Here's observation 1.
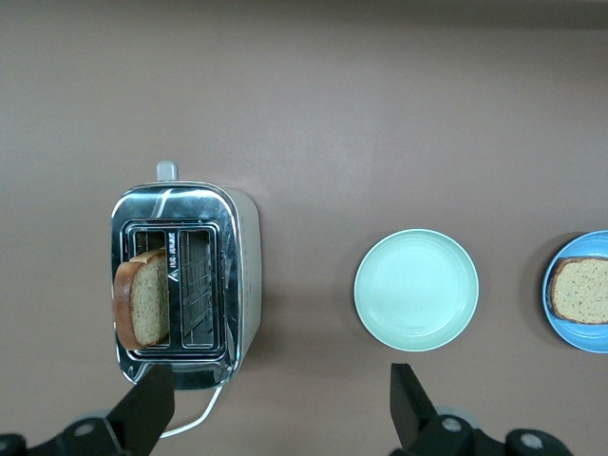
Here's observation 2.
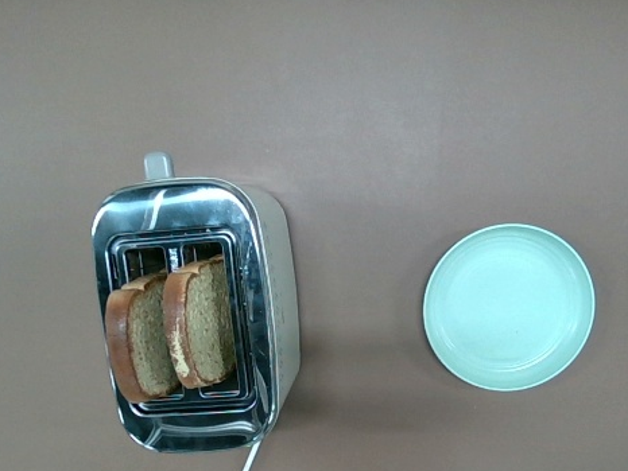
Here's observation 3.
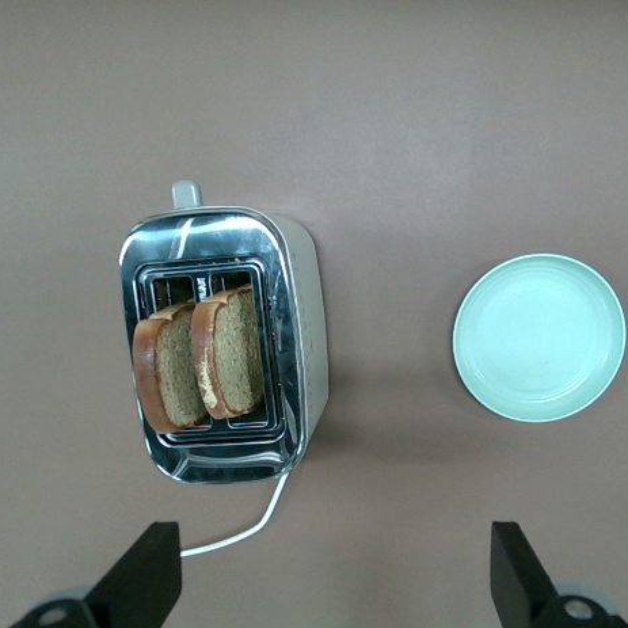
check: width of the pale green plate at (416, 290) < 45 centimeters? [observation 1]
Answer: Yes.
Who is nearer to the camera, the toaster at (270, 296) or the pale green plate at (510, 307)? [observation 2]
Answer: The toaster.
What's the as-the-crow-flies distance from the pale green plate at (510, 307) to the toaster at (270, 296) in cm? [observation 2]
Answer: ~30.7 centimeters.
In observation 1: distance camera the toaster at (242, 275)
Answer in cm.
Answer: ~43.3 centimeters.
